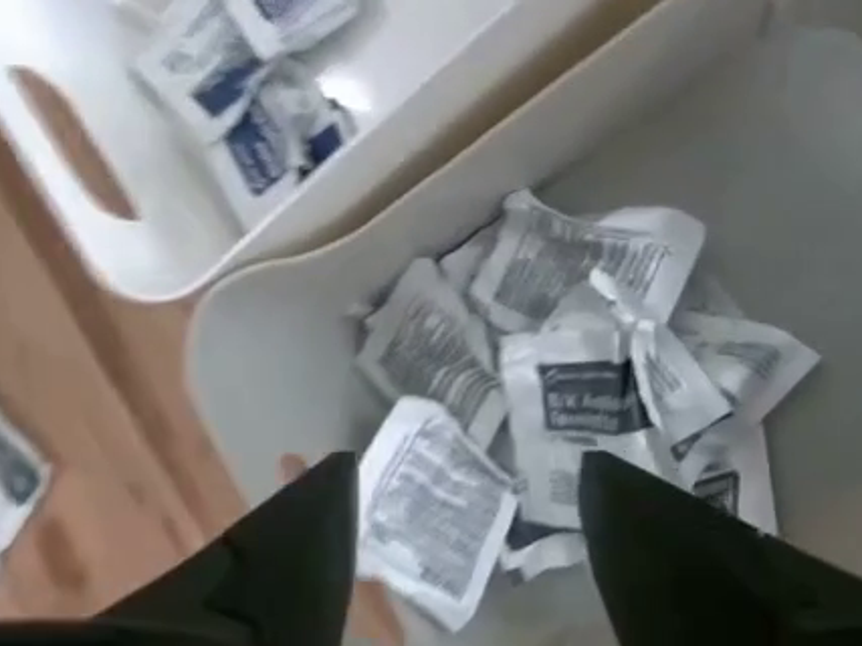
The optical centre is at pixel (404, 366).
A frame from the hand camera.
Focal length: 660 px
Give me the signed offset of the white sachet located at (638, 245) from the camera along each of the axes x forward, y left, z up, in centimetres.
(17.4, -5.9, 3.1)
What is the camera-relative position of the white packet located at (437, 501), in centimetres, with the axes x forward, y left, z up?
(18.0, -0.6, -3.8)
